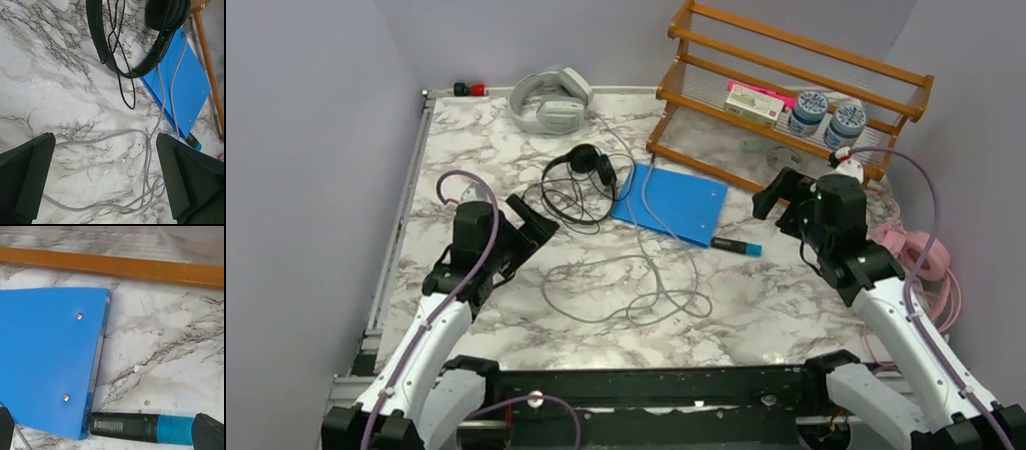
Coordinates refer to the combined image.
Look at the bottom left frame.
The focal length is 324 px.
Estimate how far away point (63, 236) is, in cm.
39.4
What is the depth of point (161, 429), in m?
0.300
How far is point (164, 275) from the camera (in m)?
0.312
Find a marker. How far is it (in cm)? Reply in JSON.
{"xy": [141, 426], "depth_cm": 30.9}
